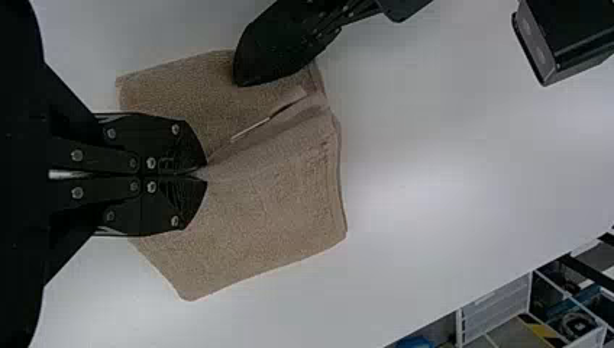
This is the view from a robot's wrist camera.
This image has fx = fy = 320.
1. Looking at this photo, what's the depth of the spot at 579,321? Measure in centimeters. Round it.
Roughly 201cm.
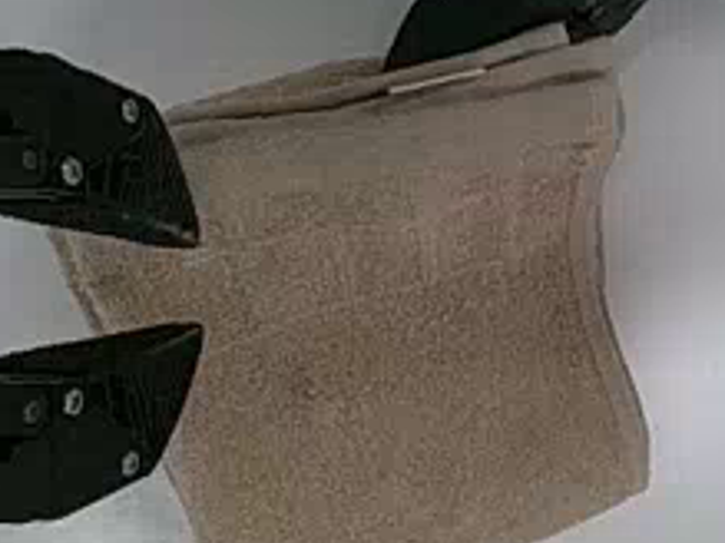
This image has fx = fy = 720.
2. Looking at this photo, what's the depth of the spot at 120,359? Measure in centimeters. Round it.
Roughly 17cm.
